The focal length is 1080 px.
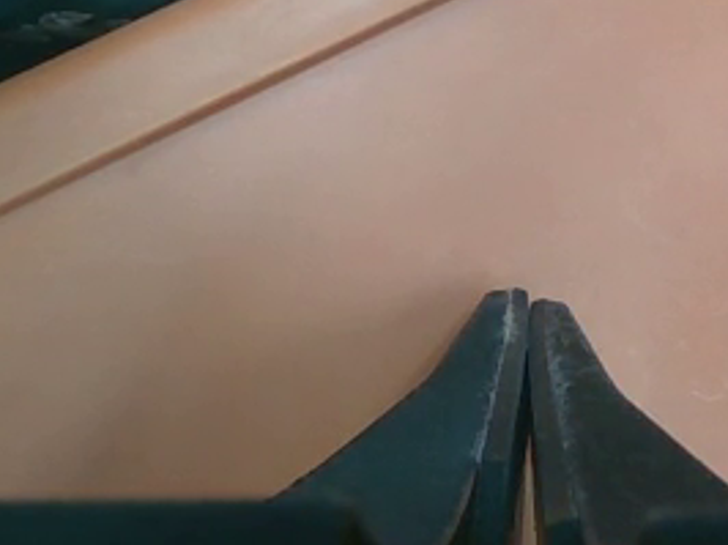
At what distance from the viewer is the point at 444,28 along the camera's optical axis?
0.151 meters

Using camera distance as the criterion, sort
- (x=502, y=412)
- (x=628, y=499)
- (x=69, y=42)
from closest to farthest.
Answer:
(x=628, y=499) → (x=502, y=412) → (x=69, y=42)

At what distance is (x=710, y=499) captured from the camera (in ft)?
0.257

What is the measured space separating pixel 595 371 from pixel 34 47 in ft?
0.340

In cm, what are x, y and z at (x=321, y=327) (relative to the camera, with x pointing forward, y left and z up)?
(15.1, 0.5, -0.7)

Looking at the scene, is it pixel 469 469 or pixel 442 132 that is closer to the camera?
pixel 469 469

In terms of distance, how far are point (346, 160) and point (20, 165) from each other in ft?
0.138

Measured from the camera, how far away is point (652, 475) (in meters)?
0.084

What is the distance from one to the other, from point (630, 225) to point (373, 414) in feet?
0.149

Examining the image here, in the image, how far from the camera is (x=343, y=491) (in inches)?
3.32

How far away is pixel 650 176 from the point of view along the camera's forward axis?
15.3cm

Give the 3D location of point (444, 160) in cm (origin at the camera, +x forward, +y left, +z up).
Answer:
(15.1, -1.1, 1.6)

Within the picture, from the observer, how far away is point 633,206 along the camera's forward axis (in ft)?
0.503

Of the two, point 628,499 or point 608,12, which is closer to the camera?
point 628,499

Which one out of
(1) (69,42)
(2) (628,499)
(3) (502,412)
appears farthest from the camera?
(1) (69,42)

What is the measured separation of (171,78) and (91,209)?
0.020 m

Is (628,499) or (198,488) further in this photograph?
(198,488)

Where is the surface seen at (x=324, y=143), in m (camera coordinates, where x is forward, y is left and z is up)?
(0.150, 0.005, 0.018)

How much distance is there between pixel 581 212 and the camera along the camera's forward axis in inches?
6.01

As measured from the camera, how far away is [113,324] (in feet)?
0.493

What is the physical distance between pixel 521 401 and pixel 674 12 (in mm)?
74

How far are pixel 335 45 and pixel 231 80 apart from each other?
0.015m

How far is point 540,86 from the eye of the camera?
5.98 inches
